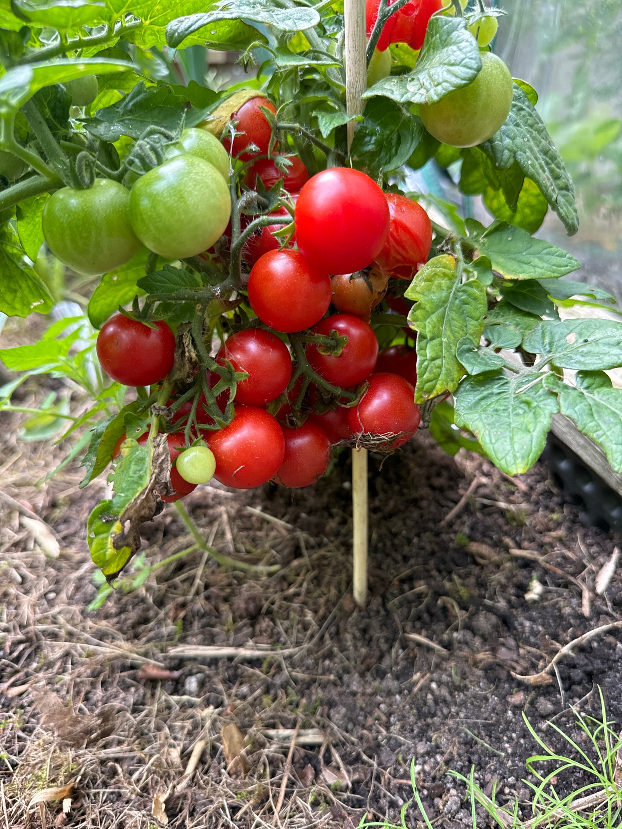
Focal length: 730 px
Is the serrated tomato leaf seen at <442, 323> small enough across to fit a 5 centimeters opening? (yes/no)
yes
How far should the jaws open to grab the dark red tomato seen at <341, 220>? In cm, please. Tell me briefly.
About 3.1 centimeters across.
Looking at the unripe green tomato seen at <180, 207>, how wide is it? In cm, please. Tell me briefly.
3.2 centimeters wide.
